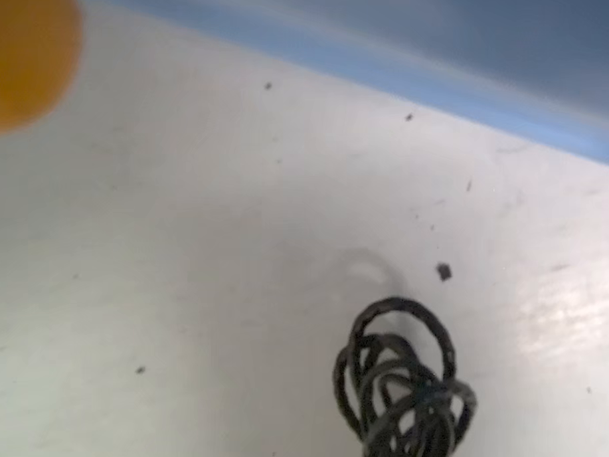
the desk at (50,361) camera range: 107 millimetres.
point (501,125) range from camera: 78 millimetres.
the desk at (50,361) to point (501,125) straight line: 103 millimetres.
point (153,351) depth (from camera): 102 millimetres.
distance point (28,290) to point (202,139): 48 millimetres.
